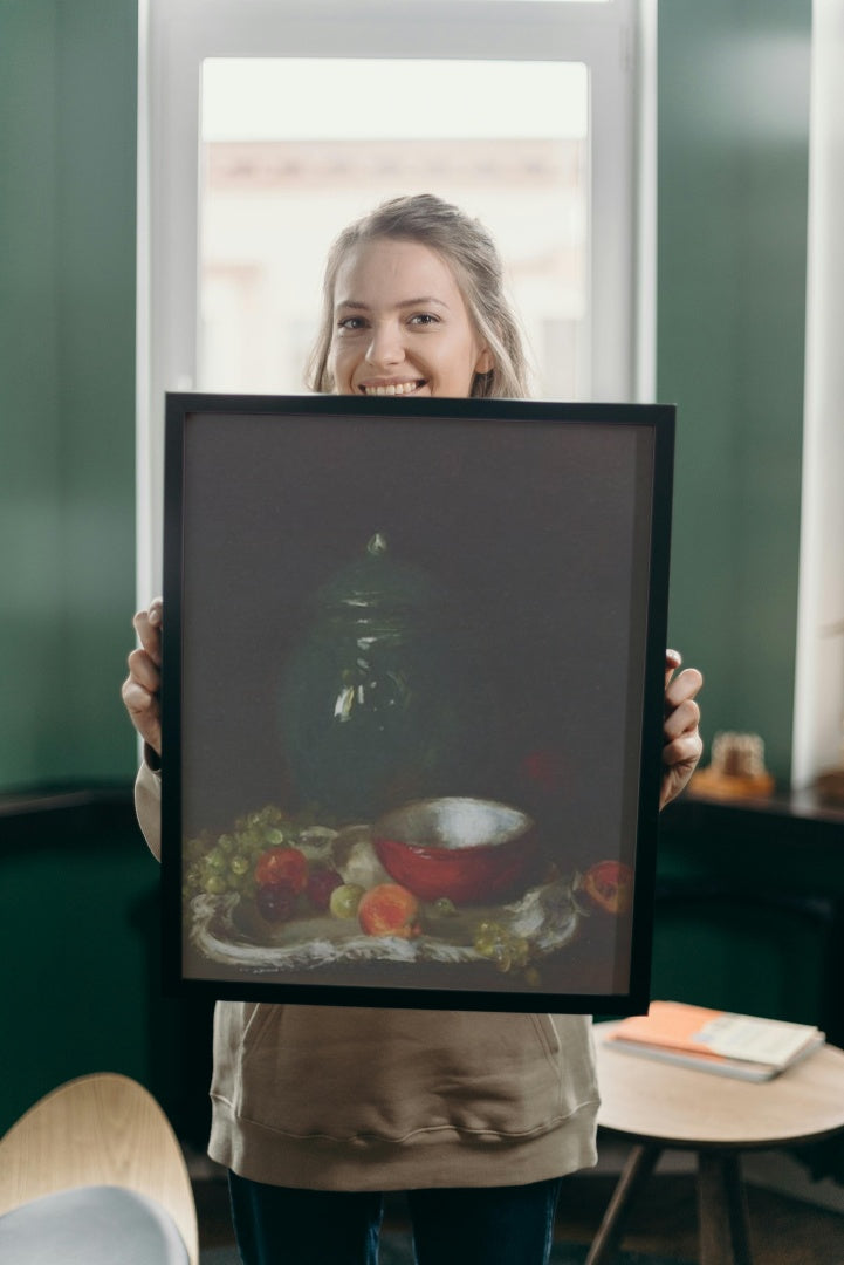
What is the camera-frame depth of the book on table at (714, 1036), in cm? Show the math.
Edge pixels: (613, 1025), (805, 1058)
Physical span across the view ≈ 29.8 cm
Span in the image = √((805 − 613)² + (1058 − 1025)²) = 195 px
Focal length ≈ 1230 px
Depth = focal length × physical span / span in the image = 1230 × 29.8 / 195 = 188.0 cm
